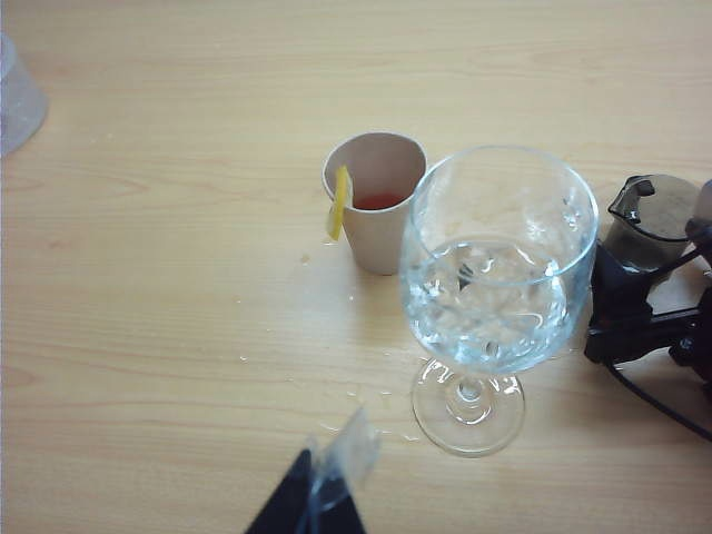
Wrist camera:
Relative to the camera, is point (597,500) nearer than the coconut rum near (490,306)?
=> No
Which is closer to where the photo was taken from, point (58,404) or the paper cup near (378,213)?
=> The paper cup near (378,213) is nearer.
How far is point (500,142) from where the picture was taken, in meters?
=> 0.475 meters or so.
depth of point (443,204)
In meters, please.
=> Roughly 0.200 meters from the viewpoint.
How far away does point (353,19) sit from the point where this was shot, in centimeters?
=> About 61.6 centimeters.
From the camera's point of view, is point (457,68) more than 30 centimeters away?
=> Yes
